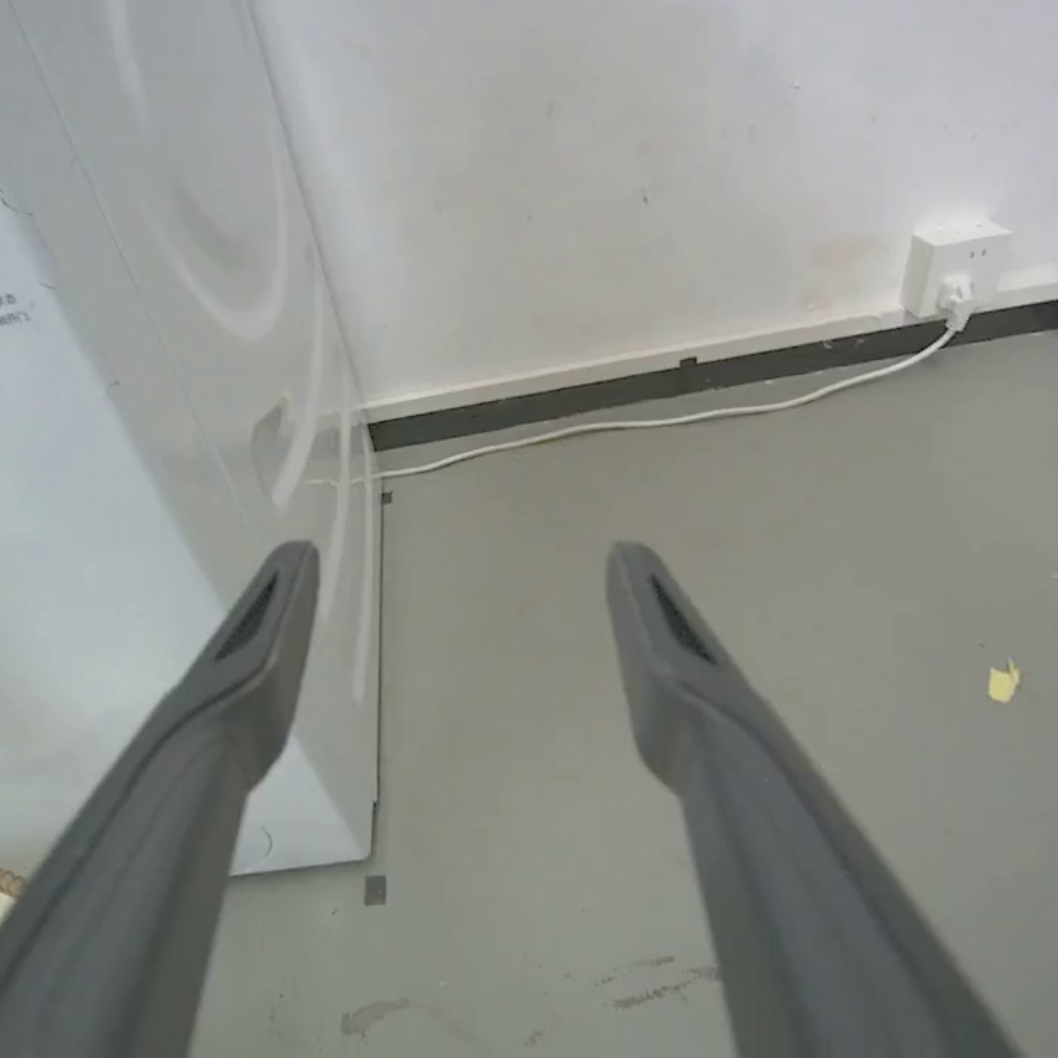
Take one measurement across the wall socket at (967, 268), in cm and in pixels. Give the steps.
Real span ~ 10.4 cm
Endpoints: (907, 268), (1005, 268)
Apparent span = 1005 - 907 = 98 px
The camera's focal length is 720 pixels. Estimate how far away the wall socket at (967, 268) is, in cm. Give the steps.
Depth = focal length * real span / apparent span = 720 * 10.4 / 98 = 76.4 cm
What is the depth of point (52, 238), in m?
0.231
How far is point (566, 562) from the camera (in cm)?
72.9
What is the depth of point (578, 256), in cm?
77.8
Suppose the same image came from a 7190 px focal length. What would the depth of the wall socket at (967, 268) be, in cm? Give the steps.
Depth = focal length * real span / apparent span = 7190 * 10.4 / 98 = 763.0 cm
